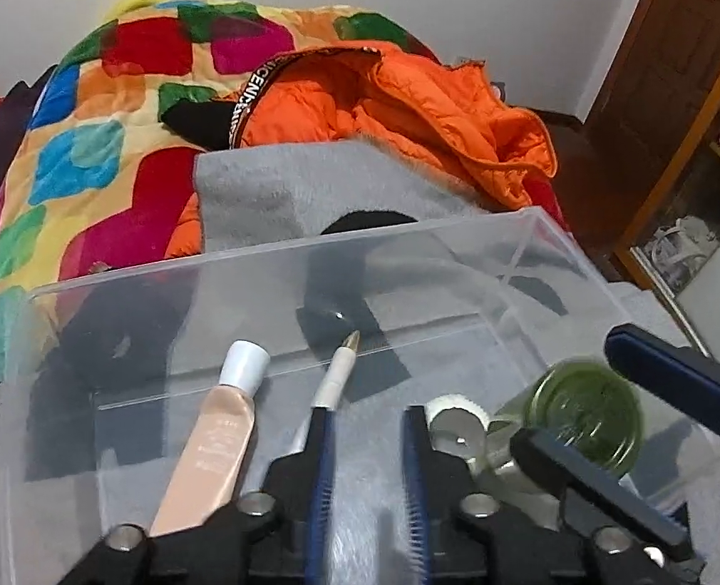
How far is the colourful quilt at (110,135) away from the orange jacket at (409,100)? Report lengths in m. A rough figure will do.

0.38 meters.

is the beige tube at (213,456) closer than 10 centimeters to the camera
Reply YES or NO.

NO.

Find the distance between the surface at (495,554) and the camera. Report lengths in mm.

61 millimeters.

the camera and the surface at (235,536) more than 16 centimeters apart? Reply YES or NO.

NO.

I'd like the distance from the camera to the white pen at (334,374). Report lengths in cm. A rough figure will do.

21 centimeters.

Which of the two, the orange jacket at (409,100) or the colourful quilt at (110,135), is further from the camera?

The colourful quilt.

